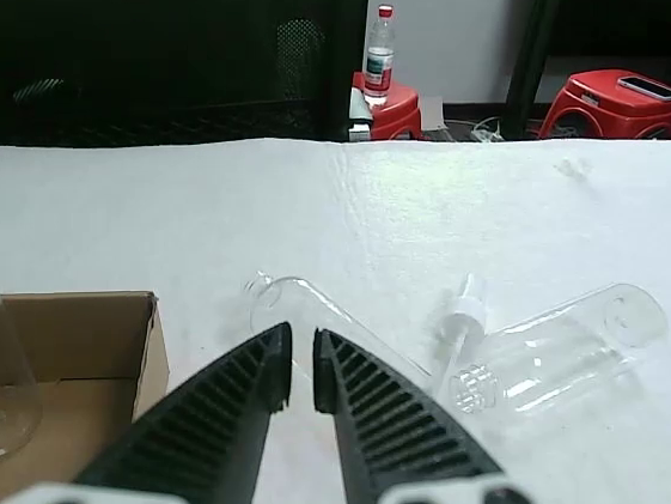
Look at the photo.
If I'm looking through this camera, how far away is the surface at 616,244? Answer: 37.2 cm
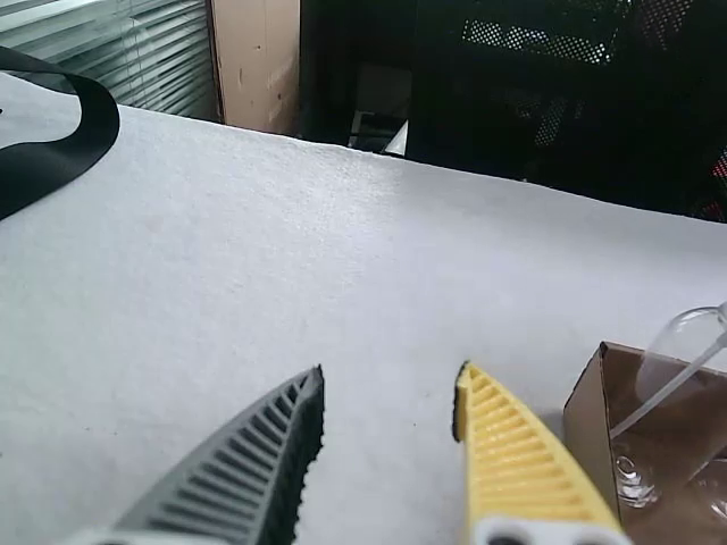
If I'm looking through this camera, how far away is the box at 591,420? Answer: 22.5 cm
